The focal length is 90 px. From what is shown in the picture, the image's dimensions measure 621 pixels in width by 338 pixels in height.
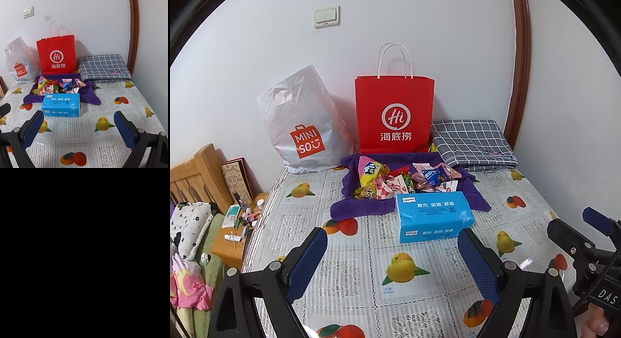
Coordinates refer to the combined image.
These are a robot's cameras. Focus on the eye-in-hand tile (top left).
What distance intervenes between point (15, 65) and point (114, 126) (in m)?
0.67

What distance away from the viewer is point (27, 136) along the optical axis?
0.186ft

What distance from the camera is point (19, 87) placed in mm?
500

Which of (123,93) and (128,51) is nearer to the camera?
(123,93)

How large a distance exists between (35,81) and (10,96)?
0.21 m

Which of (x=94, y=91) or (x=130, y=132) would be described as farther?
(x=94, y=91)

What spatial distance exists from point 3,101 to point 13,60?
0.900 ft

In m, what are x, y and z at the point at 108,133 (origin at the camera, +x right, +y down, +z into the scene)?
(0.093, 0.180, 0.285)

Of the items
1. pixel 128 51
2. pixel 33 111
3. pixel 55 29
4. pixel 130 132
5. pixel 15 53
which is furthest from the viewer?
pixel 128 51

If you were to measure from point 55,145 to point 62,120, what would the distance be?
0.383 feet

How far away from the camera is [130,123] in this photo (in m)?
0.08

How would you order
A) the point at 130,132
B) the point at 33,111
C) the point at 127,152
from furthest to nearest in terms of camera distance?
the point at 33,111
the point at 127,152
the point at 130,132

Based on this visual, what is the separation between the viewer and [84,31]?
0.56 m

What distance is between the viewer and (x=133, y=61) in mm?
669

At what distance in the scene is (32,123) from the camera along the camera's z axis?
2.86 inches

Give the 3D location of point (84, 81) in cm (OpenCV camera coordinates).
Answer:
(0.1, -1.7, 51.2)

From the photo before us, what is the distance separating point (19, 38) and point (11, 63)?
18.2cm

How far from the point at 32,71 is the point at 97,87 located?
1.424 ft

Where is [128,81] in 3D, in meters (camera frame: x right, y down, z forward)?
(0.313, -0.017, 0.562)

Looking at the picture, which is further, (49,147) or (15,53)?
(15,53)

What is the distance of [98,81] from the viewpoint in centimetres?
53.3

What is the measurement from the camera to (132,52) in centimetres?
63.9

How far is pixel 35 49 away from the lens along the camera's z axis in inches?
22.60
